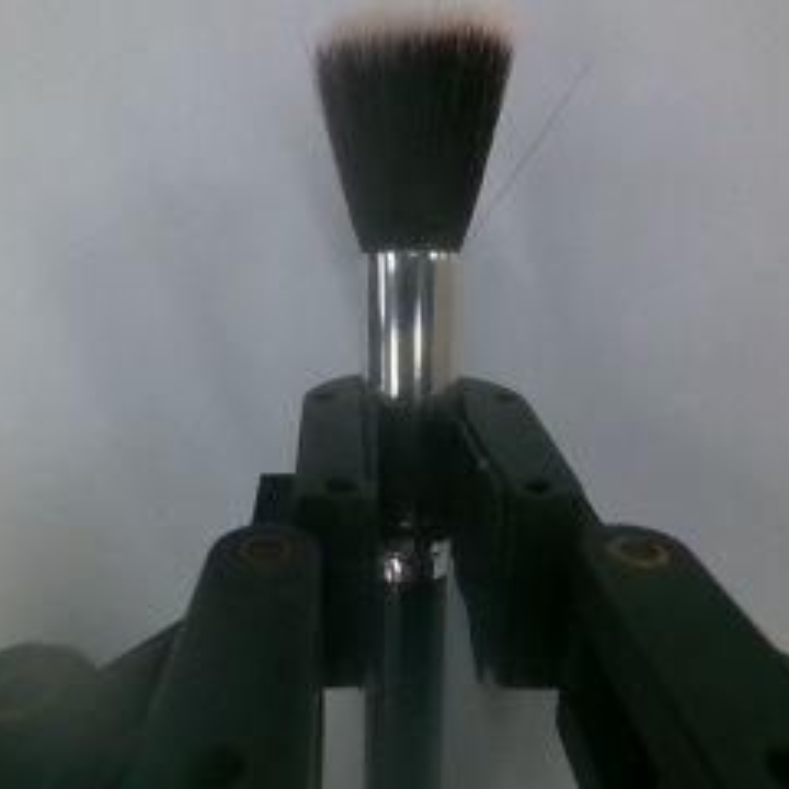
Query: Let's figure out how wide the silver ferrule near [409, 271] is.
Result: about 1.1 centimetres
Query: So how far away from us is the silver ferrule near [409, 271] in this picture?
Result: about 9.2 centimetres
Query: What's the span of the silver ferrule near [409, 271] along its longest direction?
Result: about 2.0 centimetres
